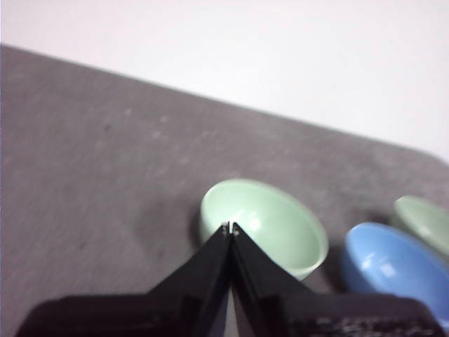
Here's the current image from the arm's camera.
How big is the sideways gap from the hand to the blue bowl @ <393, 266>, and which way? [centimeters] 21.6 to the right
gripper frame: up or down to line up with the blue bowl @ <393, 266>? down
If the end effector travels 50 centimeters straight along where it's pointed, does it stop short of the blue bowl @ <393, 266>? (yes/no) no
